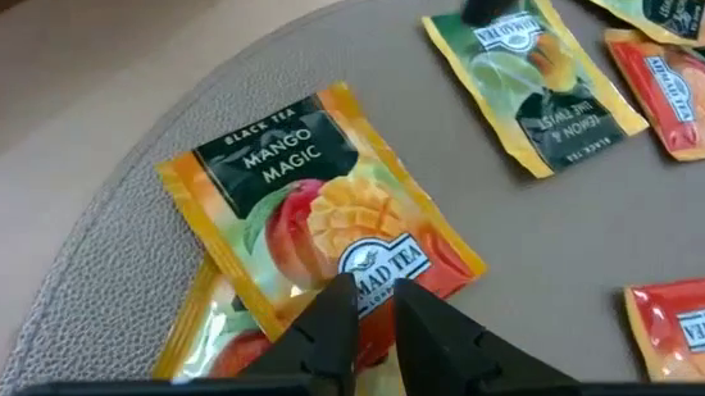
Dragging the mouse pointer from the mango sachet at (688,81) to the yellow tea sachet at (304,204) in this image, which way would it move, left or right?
Left
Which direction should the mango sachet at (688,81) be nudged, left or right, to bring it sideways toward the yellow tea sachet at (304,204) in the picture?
Left
